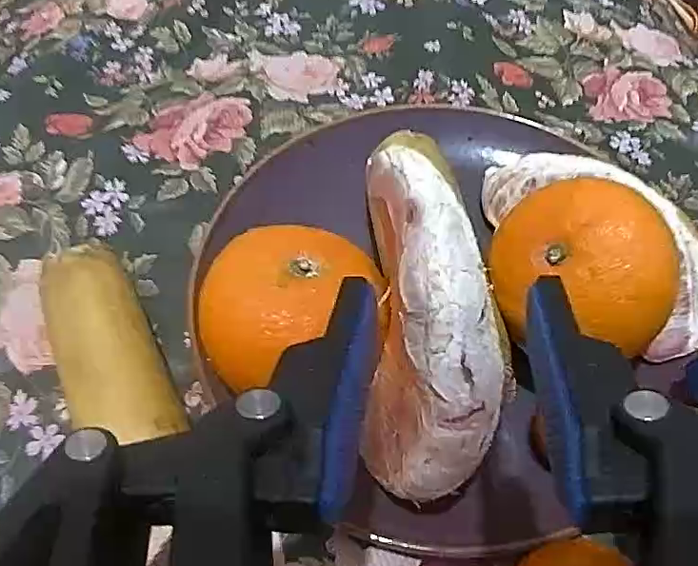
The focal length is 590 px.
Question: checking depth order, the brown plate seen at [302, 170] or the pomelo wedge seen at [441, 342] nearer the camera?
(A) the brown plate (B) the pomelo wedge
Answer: B

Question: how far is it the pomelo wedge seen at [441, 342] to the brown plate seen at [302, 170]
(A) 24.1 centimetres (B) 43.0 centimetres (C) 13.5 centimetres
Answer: C

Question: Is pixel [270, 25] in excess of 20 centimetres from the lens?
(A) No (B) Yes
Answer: B

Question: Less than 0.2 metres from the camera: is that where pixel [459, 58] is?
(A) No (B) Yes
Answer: A

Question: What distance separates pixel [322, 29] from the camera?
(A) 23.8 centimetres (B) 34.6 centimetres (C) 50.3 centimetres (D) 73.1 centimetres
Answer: B

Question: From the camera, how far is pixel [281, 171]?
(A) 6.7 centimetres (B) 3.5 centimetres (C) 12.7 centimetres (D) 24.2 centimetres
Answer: D

